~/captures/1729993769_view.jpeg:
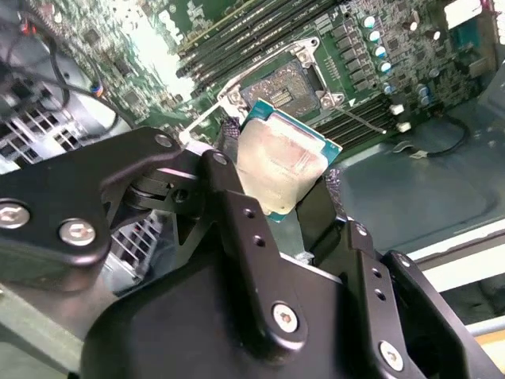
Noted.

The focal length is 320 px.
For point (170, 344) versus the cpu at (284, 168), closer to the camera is point (170, 344).
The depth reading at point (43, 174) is 68 mm.
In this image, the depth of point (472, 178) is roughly 226 mm.
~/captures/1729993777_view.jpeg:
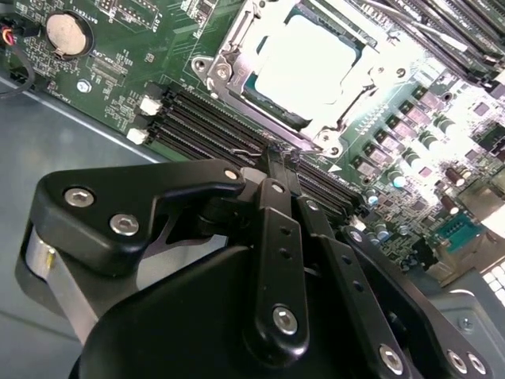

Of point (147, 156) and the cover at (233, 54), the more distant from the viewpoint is point (147, 156).
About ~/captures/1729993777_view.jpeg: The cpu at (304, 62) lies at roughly 161 mm from the camera.
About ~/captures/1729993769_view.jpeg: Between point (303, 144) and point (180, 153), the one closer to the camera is point (180, 153).
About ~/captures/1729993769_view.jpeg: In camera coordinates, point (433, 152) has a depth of 267 mm.
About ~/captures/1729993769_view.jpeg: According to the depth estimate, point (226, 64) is 275 mm from the camera.
